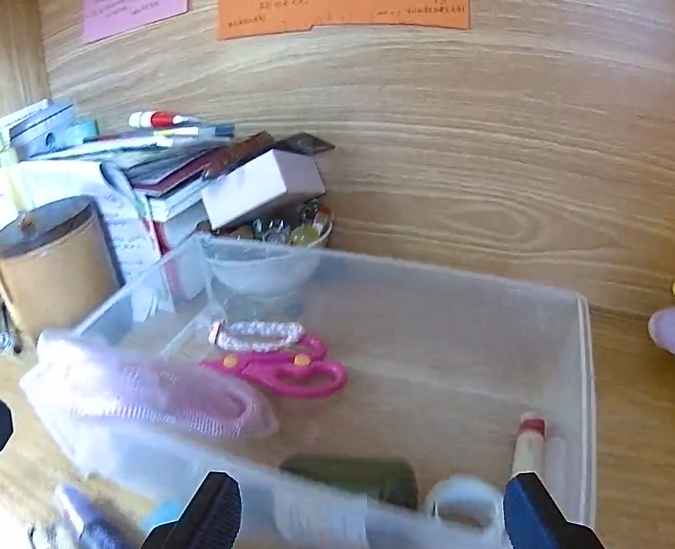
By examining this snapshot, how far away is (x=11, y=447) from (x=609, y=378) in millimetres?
420

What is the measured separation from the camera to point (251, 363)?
0.909 feet

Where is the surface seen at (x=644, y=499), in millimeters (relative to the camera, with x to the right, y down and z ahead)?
(165, 112, 183)

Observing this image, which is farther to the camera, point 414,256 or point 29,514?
point 414,256

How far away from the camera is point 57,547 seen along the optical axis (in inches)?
6.81

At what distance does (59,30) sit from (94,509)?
0.503 meters

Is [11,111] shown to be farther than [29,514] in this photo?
Yes

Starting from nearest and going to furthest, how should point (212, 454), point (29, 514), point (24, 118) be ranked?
point (212, 454)
point (29, 514)
point (24, 118)

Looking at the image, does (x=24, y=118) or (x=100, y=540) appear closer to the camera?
(x=100, y=540)

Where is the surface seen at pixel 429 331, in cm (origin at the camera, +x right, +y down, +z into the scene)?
(5.5, 3.4, 27.2)

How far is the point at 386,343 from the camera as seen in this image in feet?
0.955

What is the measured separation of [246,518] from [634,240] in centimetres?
32.7

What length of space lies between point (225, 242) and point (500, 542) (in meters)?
0.249

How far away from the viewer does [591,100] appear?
27.4 centimetres

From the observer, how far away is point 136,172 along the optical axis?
0.314 meters

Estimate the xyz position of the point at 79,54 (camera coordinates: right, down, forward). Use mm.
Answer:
(-286, -261, 415)

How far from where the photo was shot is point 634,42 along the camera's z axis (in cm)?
24.0

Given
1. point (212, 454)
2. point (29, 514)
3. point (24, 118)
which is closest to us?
point (212, 454)

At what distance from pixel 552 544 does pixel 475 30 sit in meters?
0.319

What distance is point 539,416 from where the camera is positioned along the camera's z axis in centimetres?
22.8

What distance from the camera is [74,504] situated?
18.7cm

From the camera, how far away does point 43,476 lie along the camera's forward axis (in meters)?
0.227

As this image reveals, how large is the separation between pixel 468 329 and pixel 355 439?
3.59 inches
